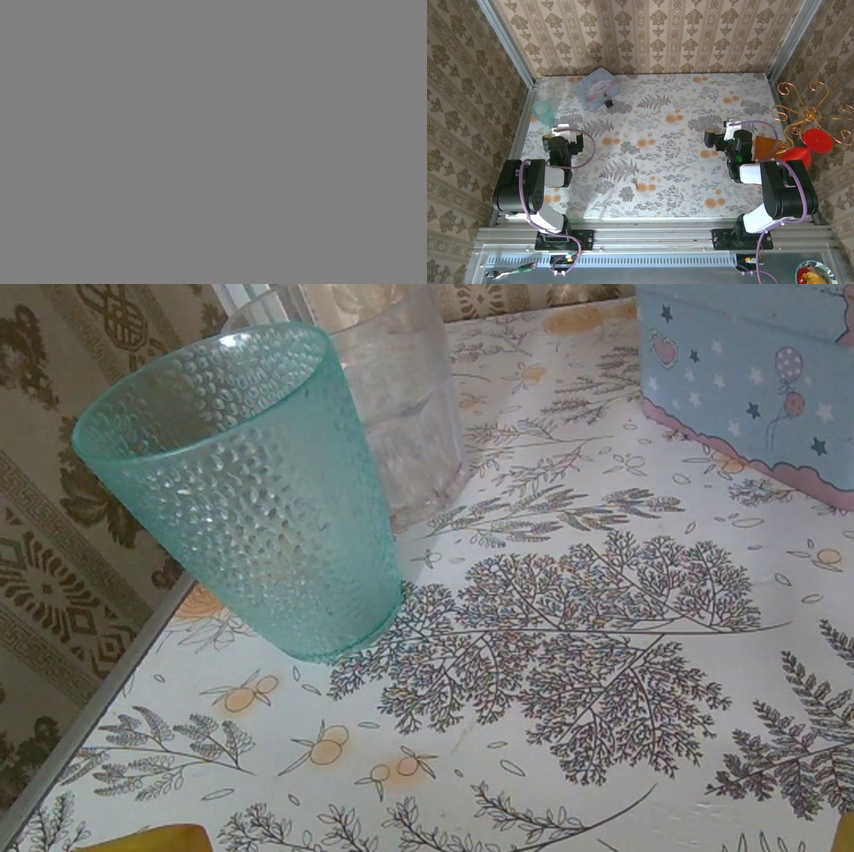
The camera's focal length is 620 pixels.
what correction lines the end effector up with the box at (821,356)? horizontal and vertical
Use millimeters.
Right by 98 mm; up by 64 mm
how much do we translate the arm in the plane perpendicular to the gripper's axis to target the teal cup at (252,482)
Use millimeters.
Left by 70 mm; up by 35 mm
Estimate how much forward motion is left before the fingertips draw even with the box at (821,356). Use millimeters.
146 mm
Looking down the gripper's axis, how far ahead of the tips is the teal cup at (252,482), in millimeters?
92 mm
